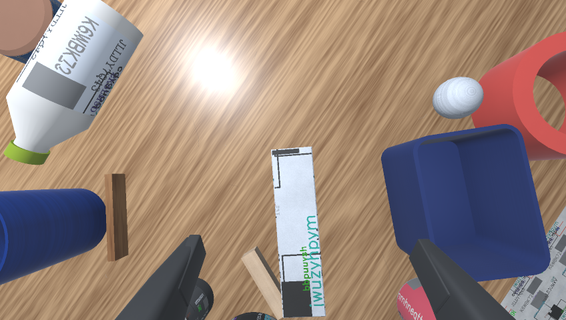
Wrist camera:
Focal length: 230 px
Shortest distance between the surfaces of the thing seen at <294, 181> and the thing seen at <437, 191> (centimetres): 7.6
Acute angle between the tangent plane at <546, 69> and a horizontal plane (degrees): 90
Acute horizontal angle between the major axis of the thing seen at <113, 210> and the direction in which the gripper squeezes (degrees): 84
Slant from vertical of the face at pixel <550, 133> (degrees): 90
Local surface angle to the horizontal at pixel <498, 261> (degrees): 90
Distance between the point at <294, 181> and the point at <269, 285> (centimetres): 11.6
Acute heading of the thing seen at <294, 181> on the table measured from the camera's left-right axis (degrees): 86
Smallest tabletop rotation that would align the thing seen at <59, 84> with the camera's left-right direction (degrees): 60
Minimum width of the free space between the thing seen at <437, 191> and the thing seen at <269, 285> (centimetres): 12.6
